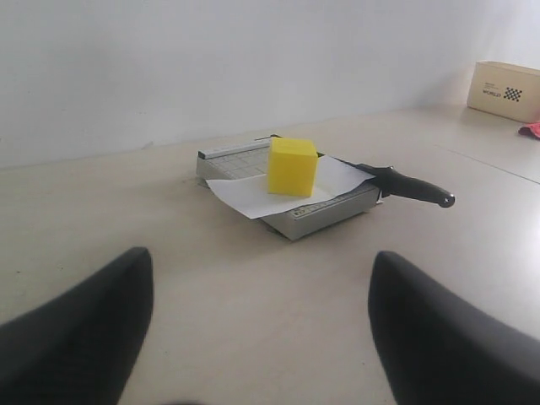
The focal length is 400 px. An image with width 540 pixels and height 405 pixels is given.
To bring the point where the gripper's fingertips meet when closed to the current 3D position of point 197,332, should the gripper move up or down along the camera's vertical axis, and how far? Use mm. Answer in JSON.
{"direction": "down", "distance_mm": 107}

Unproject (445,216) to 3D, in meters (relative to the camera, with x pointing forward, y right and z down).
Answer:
(0.626, 0.278, 0.049)

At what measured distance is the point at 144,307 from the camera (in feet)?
0.365

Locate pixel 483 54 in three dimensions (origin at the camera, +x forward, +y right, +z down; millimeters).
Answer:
(1346, 717, -426)

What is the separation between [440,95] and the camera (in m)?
1.294

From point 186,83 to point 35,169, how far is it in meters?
0.282

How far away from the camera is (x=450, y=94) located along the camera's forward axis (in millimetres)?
1332

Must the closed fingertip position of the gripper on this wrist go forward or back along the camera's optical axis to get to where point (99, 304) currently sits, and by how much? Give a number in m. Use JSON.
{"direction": "back", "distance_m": 0.038}

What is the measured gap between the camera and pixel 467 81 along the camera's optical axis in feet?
4.456

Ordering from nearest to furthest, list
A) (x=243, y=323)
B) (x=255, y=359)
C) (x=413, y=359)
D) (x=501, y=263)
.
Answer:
(x=413, y=359) < (x=255, y=359) < (x=243, y=323) < (x=501, y=263)

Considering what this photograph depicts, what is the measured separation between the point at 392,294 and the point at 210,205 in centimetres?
48.8

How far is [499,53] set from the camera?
4.636 feet

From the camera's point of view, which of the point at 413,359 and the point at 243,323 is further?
the point at 243,323

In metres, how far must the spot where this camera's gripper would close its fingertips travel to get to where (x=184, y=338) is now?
0.276

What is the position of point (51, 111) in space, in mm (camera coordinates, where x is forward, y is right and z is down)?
(615, -320, -109)

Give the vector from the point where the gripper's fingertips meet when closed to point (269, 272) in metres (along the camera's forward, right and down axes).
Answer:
(0.338, 0.006, 0.072)

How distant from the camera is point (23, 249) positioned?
17.78 inches

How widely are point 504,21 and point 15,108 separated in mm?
1422

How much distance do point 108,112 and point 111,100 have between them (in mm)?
20

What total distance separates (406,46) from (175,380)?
1013 millimetres

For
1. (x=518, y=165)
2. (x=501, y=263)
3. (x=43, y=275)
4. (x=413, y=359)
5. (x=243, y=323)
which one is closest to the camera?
(x=413, y=359)

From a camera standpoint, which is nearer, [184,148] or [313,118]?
[184,148]

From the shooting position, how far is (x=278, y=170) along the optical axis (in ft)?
1.767

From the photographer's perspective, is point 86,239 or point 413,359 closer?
point 413,359

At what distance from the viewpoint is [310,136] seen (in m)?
0.892

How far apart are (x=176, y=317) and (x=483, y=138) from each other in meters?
0.913

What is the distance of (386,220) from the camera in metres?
0.593
